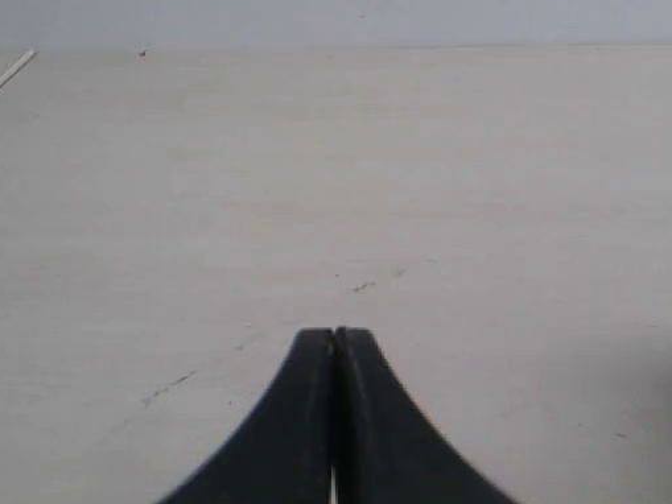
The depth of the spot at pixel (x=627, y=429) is 30.6 cm.
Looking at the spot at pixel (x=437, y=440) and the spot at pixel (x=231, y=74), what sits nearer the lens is the spot at pixel (x=437, y=440).
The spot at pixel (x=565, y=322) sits 35.6 cm from the camera.
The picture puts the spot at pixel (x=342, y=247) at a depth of 41.3 cm.
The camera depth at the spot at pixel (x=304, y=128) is 53.2 cm.
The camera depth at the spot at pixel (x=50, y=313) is 37.8 cm.
